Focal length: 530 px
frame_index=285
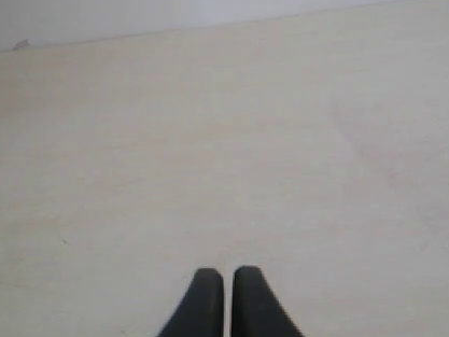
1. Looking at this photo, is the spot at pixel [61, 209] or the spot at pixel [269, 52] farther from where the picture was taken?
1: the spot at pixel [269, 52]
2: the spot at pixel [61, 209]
1
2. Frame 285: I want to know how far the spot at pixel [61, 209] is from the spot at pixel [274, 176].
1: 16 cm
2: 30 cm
1
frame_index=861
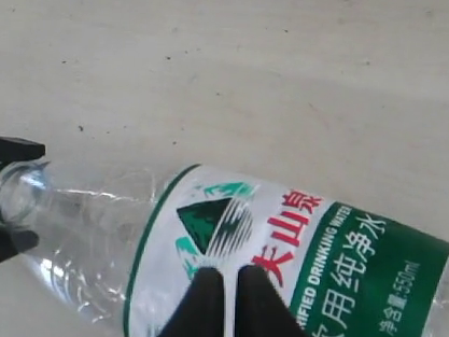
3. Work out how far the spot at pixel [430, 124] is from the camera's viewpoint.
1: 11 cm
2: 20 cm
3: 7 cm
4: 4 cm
2
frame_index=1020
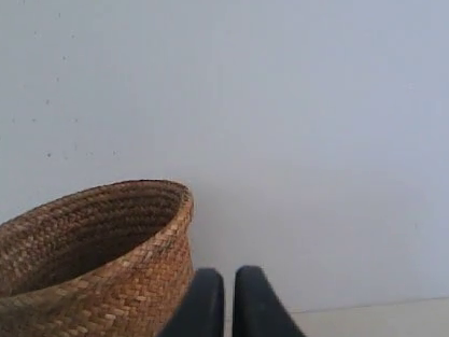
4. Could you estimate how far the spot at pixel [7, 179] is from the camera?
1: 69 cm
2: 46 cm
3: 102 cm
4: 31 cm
1
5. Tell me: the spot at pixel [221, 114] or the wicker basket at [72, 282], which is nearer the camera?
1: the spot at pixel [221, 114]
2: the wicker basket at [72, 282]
2
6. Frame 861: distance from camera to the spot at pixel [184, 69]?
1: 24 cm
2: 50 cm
1
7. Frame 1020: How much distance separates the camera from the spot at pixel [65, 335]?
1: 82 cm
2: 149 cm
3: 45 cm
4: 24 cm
3
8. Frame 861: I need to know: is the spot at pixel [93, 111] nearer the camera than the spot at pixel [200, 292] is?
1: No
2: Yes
1
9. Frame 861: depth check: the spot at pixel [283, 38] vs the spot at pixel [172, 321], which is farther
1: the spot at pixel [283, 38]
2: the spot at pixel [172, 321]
1
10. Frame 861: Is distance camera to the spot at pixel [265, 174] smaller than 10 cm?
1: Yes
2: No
2
